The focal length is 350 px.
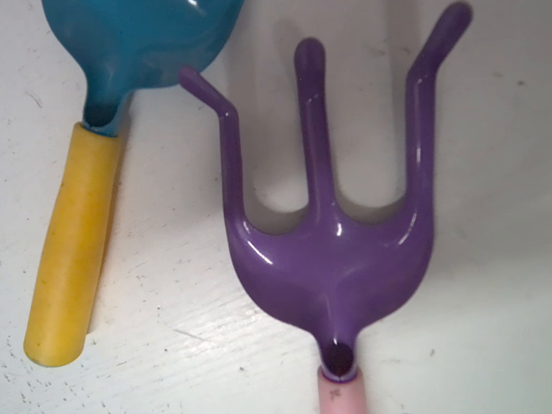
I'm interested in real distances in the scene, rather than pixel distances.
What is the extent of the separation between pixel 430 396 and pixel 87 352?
6.20 inches

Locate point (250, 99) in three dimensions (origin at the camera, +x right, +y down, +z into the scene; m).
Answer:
(-0.010, -0.035, 0.127)

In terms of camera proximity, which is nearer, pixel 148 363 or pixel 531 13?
pixel 531 13

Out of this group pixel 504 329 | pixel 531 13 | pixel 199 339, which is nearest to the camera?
pixel 531 13

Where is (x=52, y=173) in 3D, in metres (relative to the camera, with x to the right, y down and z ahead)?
(-0.097, -0.014, 0.145)

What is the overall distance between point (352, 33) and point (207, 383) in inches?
5.70

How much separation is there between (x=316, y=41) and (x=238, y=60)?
0.027 meters

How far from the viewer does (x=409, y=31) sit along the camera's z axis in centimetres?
11.7

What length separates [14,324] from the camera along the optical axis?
0.554 feet

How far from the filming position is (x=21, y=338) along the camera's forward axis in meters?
0.171

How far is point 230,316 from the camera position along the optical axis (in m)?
0.149

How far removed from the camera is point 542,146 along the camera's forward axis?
119mm

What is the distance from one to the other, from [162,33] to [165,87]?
1.6 centimetres

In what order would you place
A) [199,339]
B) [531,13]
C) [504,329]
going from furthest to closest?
[199,339], [504,329], [531,13]

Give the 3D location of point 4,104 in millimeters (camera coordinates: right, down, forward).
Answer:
(-115, -41, 140)

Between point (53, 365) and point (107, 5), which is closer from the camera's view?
point (107, 5)

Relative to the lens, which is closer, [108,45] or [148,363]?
[108,45]

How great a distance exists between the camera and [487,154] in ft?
0.399

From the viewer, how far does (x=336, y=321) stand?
0.131m

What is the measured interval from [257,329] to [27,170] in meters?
0.121

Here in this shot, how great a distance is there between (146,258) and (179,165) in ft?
0.139

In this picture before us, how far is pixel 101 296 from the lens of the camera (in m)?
0.156

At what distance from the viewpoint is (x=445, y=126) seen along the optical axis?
4.78 inches
